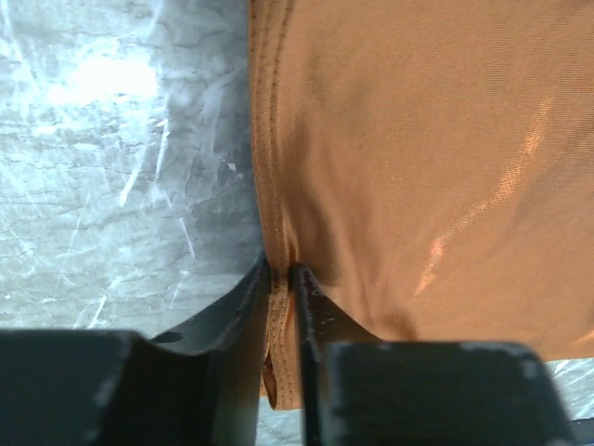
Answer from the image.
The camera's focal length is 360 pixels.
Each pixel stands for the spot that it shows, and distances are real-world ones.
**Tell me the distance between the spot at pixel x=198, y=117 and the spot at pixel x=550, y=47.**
About 10.8cm.

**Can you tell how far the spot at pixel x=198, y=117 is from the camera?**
I'd say 10.6cm.

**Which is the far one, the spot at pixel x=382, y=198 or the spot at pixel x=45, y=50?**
The spot at pixel x=382, y=198 is the more distant one.

